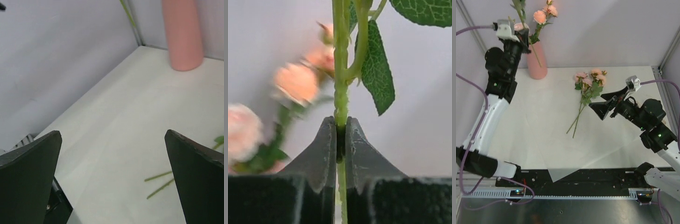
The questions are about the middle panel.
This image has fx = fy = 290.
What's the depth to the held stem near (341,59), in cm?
around 12.1 centimetres

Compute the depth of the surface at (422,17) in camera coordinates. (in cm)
around 9.1 centimetres

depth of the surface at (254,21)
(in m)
around 0.437 metres

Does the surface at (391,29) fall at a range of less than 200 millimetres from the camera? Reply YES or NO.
NO

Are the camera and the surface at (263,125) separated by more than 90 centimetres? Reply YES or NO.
NO

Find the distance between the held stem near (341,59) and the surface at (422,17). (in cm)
around 4.0 centimetres

